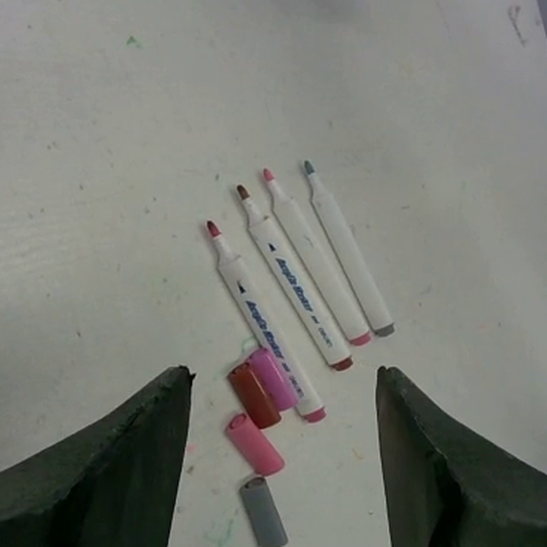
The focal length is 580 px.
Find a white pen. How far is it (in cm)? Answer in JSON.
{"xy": [233, 270], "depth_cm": 26.7}
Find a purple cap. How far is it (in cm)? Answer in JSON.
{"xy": [263, 362], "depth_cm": 27.1}
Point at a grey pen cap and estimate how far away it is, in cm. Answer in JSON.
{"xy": [257, 497], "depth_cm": 25.7}
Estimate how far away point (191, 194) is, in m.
0.266
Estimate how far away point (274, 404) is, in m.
0.273
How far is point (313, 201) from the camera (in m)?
0.325
